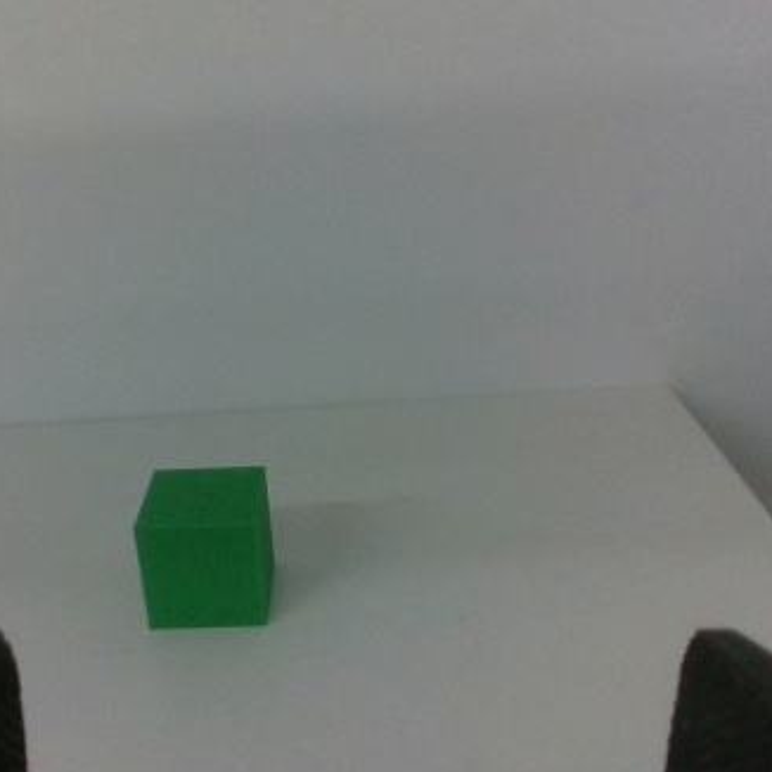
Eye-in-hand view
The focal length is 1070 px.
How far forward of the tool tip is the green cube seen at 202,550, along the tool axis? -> 29.0 cm
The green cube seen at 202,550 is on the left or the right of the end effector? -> left
